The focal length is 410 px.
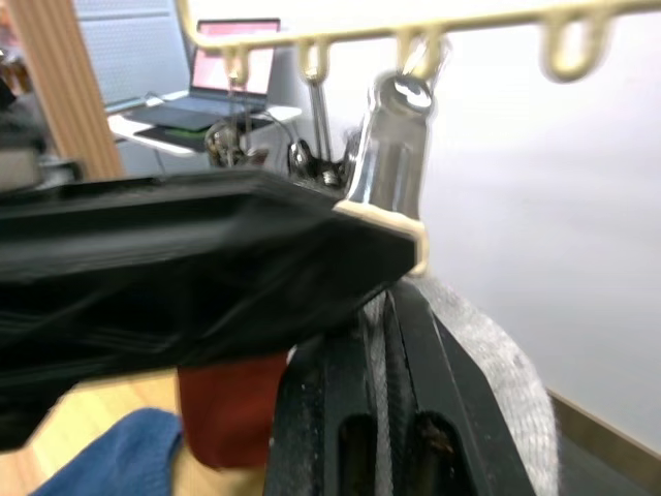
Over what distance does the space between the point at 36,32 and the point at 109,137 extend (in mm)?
101

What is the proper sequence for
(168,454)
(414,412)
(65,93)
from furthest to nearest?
(65,93)
(168,454)
(414,412)

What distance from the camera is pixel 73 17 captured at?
1.162 feet

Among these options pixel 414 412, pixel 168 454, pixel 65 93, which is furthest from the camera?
pixel 65 93

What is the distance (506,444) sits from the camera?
5.7cm

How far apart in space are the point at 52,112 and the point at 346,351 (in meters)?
0.424

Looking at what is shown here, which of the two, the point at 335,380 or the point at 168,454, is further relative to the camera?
the point at 168,454

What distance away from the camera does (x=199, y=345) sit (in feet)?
0.217

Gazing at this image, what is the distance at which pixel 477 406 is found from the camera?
2.42 inches

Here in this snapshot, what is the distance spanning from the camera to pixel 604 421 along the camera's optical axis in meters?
0.886

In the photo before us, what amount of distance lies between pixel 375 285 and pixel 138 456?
0.911ft

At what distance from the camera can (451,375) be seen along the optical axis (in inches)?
2.54

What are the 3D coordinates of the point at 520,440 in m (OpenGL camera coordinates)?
(0.034, -0.035, -0.071)

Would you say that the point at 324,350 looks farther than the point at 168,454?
No

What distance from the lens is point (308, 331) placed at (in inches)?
2.83

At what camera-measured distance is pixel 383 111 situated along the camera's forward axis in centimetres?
8.5

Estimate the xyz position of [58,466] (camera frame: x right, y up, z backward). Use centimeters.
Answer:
(-19.5, -15.8, -28.4)

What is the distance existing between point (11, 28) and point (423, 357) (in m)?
0.432

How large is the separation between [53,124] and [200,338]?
0.410 meters

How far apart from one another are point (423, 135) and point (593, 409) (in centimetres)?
106.6

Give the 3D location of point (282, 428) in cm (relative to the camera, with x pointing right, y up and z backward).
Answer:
(-0.7, -2.7, -6.0)

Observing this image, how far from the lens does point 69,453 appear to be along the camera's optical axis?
0.292 metres

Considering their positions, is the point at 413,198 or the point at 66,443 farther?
the point at 66,443
